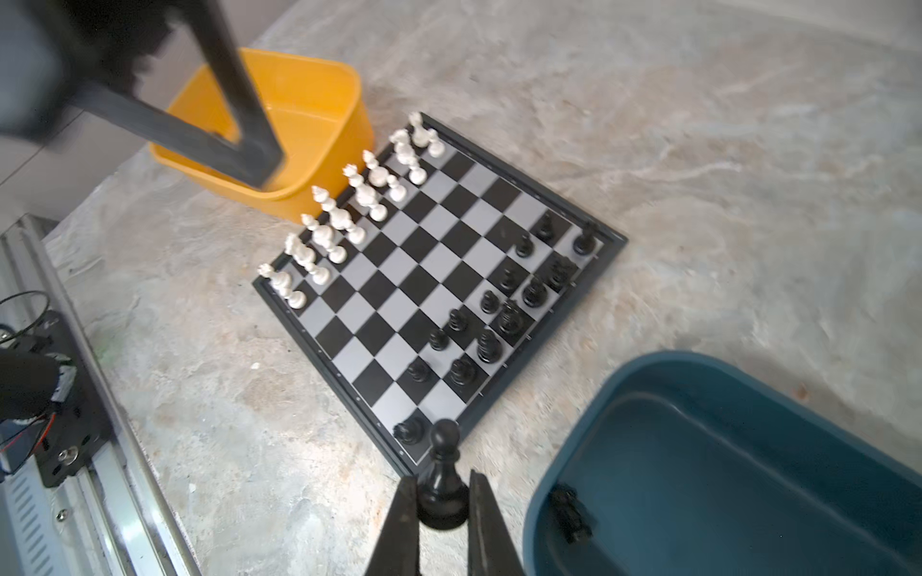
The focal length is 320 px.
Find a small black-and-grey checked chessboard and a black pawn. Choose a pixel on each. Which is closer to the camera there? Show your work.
Small black-and-grey checked chessboard: pixel (437, 255), depth ≈ 29.3 cm
Black pawn: pixel (491, 301), depth ≈ 26.3 cm
Depths: 26.3 < 29.3
Closer: black pawn
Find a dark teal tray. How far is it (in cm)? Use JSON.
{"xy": [715, 481], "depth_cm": 21.8}
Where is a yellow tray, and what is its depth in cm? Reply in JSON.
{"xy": [309, 90], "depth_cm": 39.0}
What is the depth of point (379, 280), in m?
0.30
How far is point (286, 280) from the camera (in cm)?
31.4
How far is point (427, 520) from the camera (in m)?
0.08
